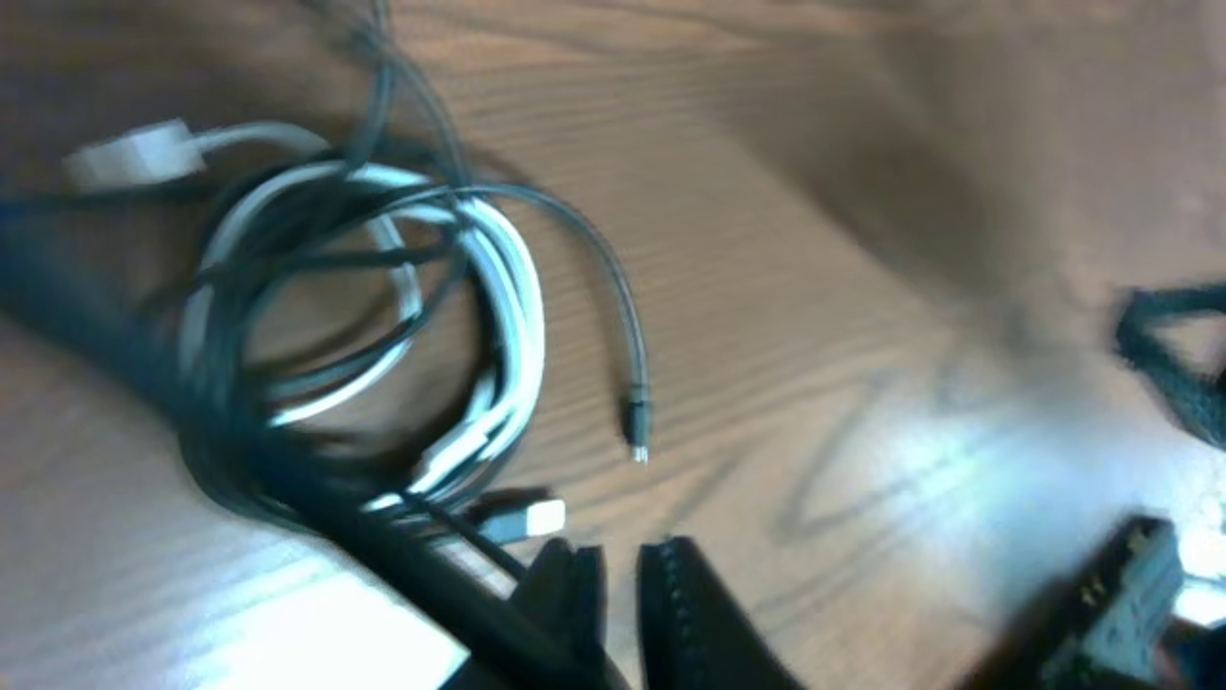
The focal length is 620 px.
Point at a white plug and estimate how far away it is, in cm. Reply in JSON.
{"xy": [150, 156], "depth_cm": 17.7}
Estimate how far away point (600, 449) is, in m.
0.248
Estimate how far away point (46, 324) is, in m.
0.163
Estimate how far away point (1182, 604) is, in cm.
45.7
